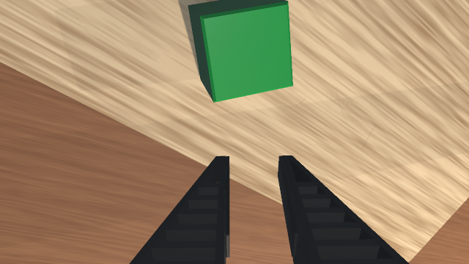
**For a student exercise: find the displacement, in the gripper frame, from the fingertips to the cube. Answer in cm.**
0.1 left, 0.3 up and 8.8 forward

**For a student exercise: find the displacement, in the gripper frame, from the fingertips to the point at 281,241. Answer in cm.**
3.1 right, 16.0 down and 12.3 forward

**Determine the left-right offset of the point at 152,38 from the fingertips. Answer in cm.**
4.7 left

